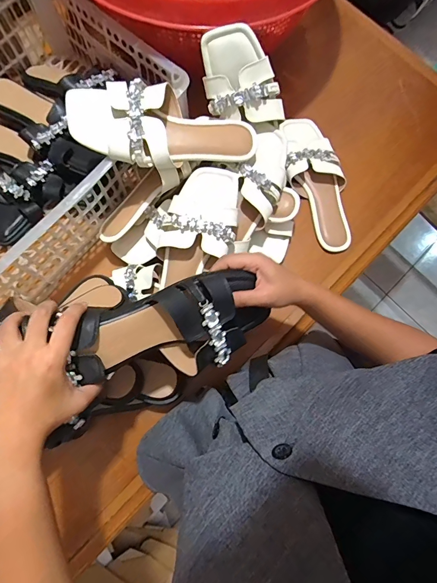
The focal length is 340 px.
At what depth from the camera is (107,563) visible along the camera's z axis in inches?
38.94

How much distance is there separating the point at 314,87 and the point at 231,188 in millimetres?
349

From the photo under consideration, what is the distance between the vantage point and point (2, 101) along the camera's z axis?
1.745 feet

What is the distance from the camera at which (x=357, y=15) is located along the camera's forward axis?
2.209 feet

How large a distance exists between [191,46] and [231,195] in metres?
0.224

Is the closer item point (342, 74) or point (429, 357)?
point (429, 357)

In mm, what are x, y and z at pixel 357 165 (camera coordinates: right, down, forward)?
(251, -227, 616)

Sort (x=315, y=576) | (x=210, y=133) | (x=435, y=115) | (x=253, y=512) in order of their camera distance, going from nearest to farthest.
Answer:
(x=315, y=576) < (x=253, y=512) < (x=210, y=133) < (x=435, y=115)

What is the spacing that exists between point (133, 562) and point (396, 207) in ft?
3.832

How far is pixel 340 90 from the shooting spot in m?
0.650

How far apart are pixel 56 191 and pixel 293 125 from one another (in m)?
0.408

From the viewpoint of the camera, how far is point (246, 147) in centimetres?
47.2

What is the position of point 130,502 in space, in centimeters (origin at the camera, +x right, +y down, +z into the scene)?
(-12.7, 30.5, 49.3)

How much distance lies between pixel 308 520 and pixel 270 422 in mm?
86

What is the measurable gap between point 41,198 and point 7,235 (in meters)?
0.079

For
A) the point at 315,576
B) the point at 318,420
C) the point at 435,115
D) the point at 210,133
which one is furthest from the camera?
the point at 435,115

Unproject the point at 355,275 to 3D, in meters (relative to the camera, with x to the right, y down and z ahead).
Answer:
(0.229, -0.026, 0.571)

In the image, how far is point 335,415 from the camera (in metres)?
0.246

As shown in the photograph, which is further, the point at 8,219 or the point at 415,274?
the point at 415,274

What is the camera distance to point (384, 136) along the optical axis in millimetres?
635

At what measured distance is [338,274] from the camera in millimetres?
567

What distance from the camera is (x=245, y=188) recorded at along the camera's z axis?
0.493 meters
